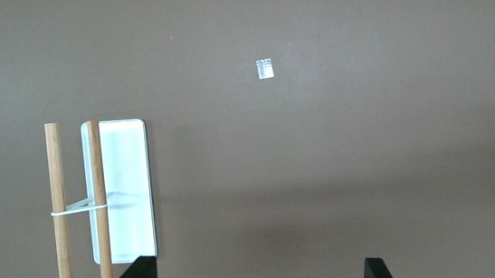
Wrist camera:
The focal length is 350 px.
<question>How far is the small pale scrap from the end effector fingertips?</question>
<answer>44.4cm</answer>
